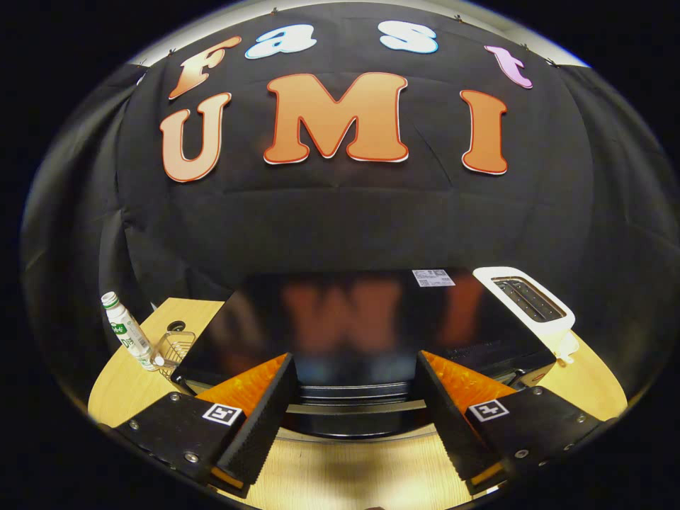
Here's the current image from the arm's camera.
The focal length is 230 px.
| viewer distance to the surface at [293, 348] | 6.5 inches |
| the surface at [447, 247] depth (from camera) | 22.4 inches |
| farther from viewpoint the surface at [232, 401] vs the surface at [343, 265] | the surface at [343, 265] |
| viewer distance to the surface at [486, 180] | 19.3 inches |
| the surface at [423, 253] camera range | 22.8 inches |
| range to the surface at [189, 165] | 20.6 inches |
